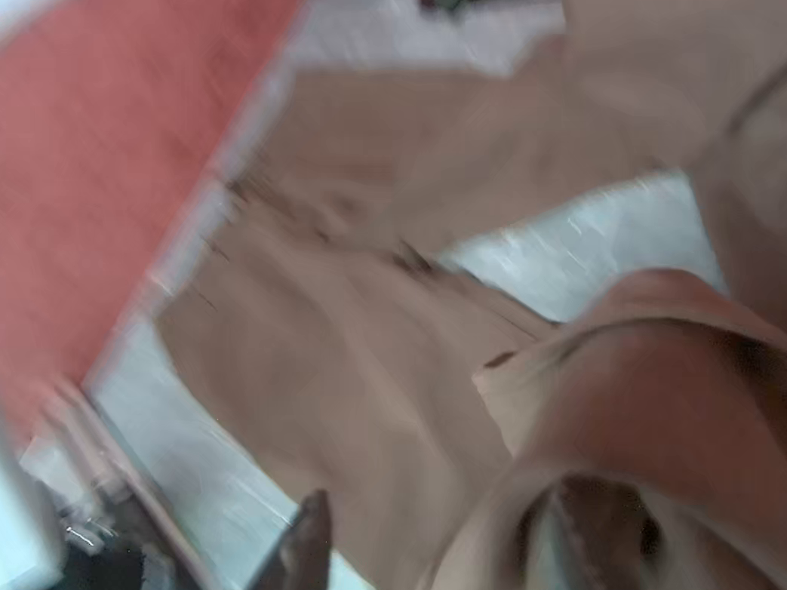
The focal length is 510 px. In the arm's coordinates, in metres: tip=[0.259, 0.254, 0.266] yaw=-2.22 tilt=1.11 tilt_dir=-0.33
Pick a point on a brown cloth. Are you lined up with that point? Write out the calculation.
Brown cloth: at (785, 86)
Spot straight below the gripper: (670, 547)
Error right in the picture ≈ 0.131 m
Error up in the picture ≈ 0.245 m
Picture right, in the arm's axes = (cos(yaw), sin(yaw)) = (cos(-2.22), sin(-2.22)) = (-0.605, -0.797)
Picture up, in the arm's axes = (-sin(yaw), cos(yaw)) = (0.797, -0.605)
Move = error right · picture right + error up · picture up = 0.131 · (-0.605, -0.797) + 0.245 · (0.797, -0.605) = (0.116, -0.253) m
Target = tip + move = (0.259, 0.254) + (0.116, -0.253) = (0.375, 0.001) m
Length of the move = √(0.116² + (-0.253)²) = 0.278 m
Lined up (within 0.02 m)? 0.278 ≥ 0.02, so no
